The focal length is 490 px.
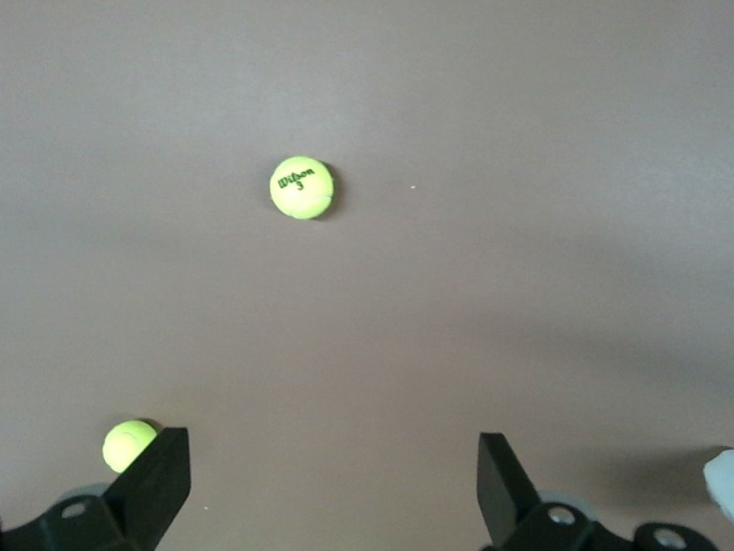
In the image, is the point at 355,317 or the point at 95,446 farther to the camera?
the point at 95,446

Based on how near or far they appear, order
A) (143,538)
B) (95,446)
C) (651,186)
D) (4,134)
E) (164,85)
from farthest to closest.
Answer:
(95,446) → (4,134) → (164,85) → (651,186) → (143,538)

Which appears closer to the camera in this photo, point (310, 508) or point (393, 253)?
point (393, 253)

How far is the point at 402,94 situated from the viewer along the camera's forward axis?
0.545m

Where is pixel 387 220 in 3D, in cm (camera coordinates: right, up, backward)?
(2.4, 6.4, -57.5)

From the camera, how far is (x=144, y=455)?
138mm

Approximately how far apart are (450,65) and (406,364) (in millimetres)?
350

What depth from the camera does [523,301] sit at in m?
0.570

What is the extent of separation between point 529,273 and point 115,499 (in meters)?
0.515

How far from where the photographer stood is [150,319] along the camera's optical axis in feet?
2.113

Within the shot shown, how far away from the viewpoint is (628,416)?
0.578 meters

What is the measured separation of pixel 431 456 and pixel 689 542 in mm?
554

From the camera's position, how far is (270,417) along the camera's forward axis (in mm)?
646

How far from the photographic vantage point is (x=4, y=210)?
2.113 feet

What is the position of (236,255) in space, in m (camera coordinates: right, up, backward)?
(-0.162, 0.024, -0.610)

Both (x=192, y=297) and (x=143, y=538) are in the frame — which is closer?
(x=143, y=538)

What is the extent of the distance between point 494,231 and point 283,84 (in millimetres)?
296

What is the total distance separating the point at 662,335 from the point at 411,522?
391mm

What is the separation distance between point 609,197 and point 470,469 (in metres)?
0.367

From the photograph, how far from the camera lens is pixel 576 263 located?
55.3cm

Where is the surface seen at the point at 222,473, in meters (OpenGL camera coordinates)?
(-0.199, -0.273, -0.674)

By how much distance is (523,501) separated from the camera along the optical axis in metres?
0.115

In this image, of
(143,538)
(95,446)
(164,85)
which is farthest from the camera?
(95,446)
